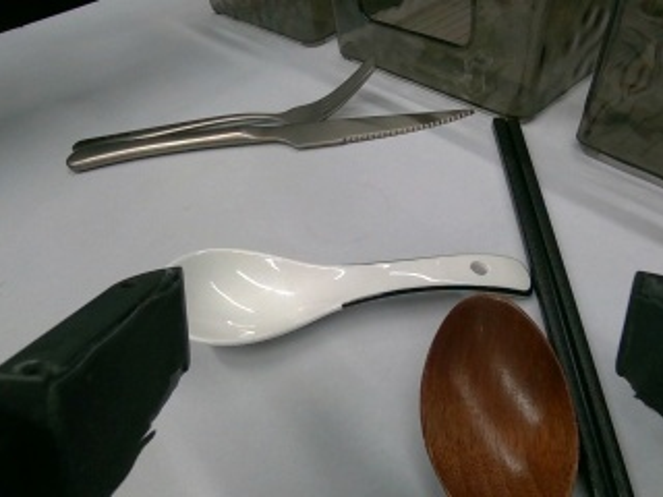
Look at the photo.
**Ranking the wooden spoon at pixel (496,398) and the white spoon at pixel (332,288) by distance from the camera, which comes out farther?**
the white spoon

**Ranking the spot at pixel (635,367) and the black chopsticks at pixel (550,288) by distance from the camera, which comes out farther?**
the black chopsticks at pixel (550,288)

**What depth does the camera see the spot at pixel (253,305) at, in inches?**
6.3 inches

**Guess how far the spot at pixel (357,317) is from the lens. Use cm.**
16.6 centimeters

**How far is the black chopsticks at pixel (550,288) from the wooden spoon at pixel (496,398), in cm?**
4.9 centimeters

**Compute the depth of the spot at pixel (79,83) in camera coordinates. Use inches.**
14.1 inches

